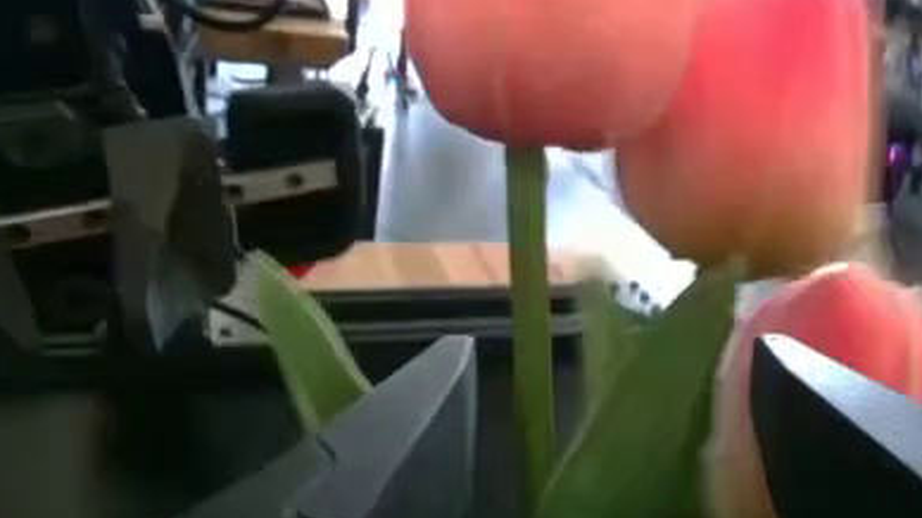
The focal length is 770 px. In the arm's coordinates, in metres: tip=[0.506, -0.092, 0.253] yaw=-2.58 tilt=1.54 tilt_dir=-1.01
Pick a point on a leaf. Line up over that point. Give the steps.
Leaf: pixel (649, 466)
Going straight down, the gripper lands: below the image
Error right in the image ≈ 0.010 m
Error up in the image ≈ 0.014 m
Image right, in the arm's axes = (cos(yaw), sin(yaw)) = (cos(-2.58), sin(-2.58)) = (-0.846, -0.533)
Image up, in the arm's axes = (-sin(yaw), cos(yaw)) = (0.533, -0.846)
Move = error right * image right + error up * image up = 0.010 * (-0.846, -0.533) + 0.014 * (0.533, -0.846) = (-0.001, -0.017) m
Target = tip + move = (0.506, -0.092) + (-0.001, -0.017) = (0.505, -0.109) m
Distance to move = sqrt((-0.001)^2 + (-0.017)^2) = 0.017 m
Lined up already (within 0.02 m)? 0.017 < 0.02, so yes
